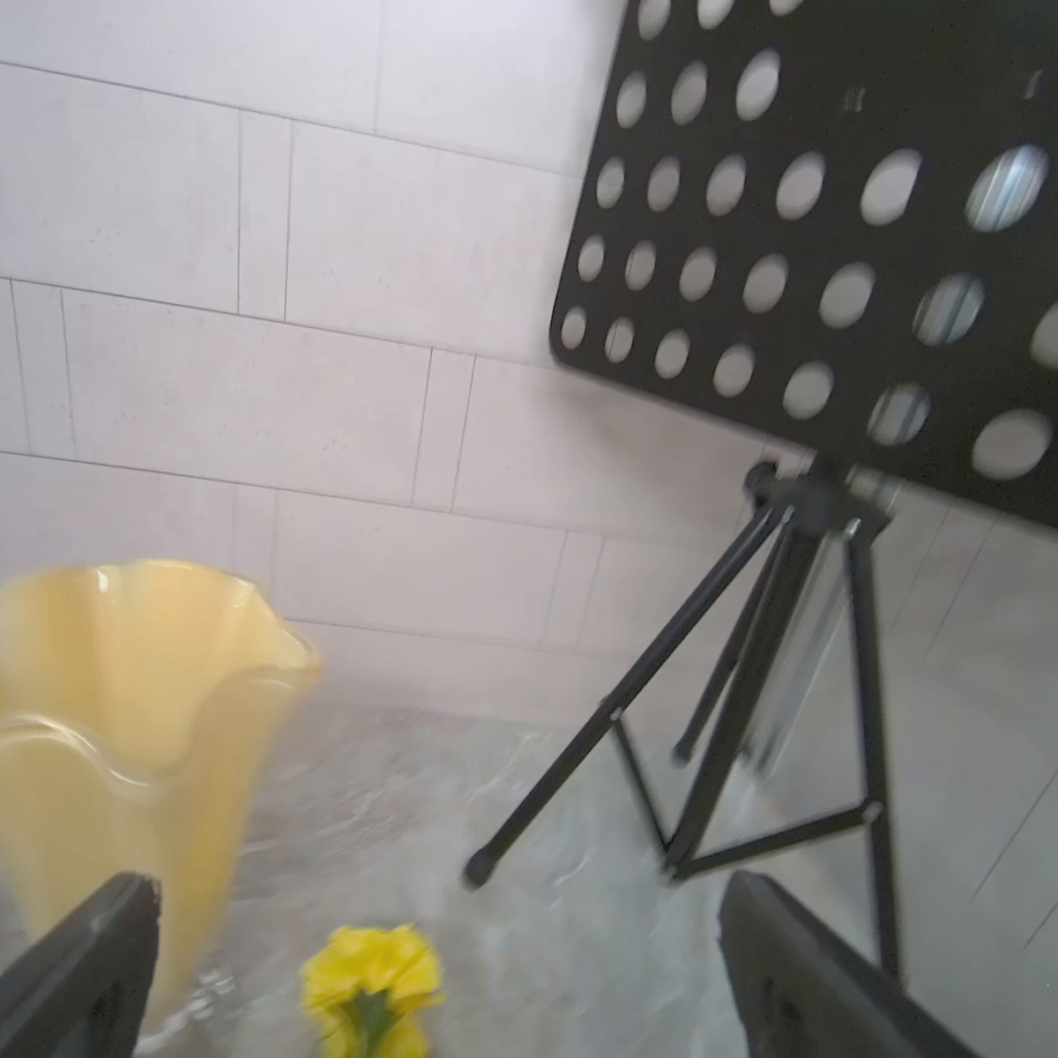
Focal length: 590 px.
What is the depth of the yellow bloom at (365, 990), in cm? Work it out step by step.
Actual size ≈ 7.8 cm
Edge pixels: (301, 990), (440, 990)
Size in pixels = 440 − 301 = 139 px
Depth = focal length × actual size ÷ size in pixels = 590 × 7.8 ÷ 139 = 33.1 cm
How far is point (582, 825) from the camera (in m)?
0.472
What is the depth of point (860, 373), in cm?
28.9
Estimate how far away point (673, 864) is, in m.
0.431
